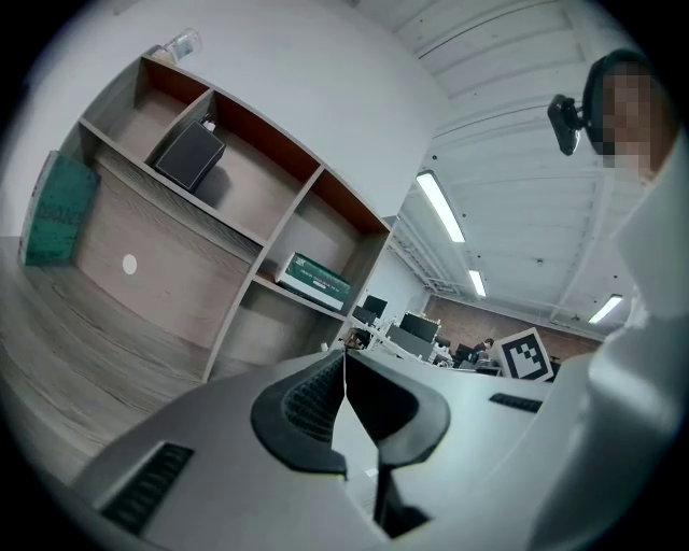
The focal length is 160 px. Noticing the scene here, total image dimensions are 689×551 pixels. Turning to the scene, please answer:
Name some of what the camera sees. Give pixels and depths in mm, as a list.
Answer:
- pack (313, 281): 341 mm

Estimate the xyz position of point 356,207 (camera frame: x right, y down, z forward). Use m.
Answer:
(0.034, -0.175, 0.410)

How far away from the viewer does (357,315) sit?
10.622 feet

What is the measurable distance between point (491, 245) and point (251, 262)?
3.333 m

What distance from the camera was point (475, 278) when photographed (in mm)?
2711

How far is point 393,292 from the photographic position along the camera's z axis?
432.6 centimetres

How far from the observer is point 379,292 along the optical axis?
13.369 ft

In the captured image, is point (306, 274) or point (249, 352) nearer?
point (306, 274)

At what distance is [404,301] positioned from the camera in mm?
4629

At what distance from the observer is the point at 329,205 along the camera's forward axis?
470mm

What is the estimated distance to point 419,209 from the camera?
96.38 inches

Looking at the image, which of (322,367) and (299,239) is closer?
(322,367)

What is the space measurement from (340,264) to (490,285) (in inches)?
179.86

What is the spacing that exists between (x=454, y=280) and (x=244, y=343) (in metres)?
4.801

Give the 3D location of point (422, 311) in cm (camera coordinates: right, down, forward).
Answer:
(271.9, 133.2, 522.3)

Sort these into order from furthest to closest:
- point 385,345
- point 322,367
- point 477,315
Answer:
point 477,315 → point 385,345 → point 322,367

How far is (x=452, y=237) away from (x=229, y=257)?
96.68 inches

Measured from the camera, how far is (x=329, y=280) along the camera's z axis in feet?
1.180
